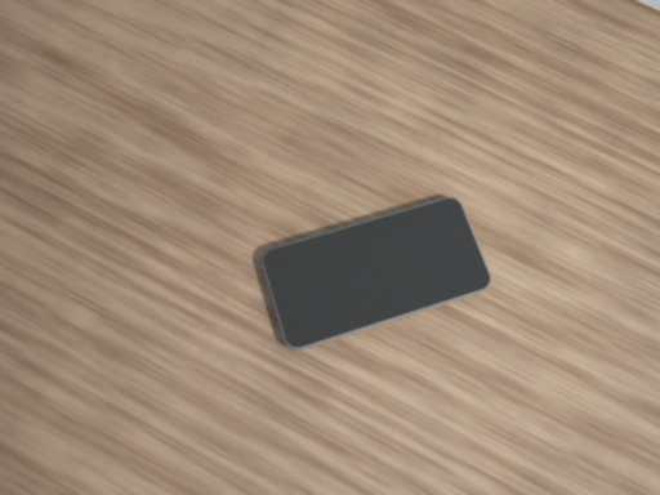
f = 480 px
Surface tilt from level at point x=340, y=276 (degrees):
0
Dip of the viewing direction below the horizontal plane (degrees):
75
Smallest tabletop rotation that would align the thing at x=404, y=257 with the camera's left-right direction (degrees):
18
